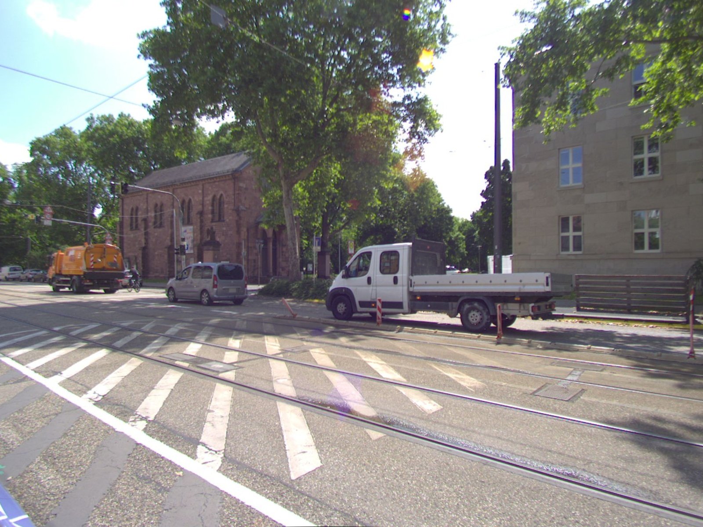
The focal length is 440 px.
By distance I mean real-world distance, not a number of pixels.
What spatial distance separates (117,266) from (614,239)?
1108 inches

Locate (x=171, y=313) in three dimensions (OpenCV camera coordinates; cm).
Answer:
(-682, 182, 1621)

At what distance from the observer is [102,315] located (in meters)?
15.7

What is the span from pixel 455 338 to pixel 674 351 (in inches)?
157

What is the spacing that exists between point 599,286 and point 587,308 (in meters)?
0.79

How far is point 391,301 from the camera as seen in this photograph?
1179cm

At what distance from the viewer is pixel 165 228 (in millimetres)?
43951

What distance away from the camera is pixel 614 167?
73.0 ft

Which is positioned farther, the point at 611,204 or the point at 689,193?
the point at 611,204

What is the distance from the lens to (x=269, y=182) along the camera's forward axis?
27473mm

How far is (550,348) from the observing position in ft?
27.6

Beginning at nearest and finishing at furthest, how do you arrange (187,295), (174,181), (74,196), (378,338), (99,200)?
(378,338) → (187,295) → (174,181) → (74,196) → (99,200)

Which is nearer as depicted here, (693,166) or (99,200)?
(693,166)

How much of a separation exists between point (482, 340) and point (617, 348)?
8.09ft

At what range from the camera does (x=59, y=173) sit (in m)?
60.4

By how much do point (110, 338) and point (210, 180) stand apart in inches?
1258

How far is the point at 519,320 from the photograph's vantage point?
11355 mm

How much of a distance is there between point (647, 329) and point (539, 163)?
46.3 feet

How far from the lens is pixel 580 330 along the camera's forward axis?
39.4 feet

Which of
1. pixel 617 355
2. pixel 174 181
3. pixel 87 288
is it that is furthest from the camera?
pixel 174 181

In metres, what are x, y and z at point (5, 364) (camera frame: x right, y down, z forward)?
(-5.89, 1.68, 7.19)

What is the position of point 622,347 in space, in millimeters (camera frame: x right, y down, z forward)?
(5314, 1614, 8900)

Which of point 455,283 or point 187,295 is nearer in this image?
point 455,283
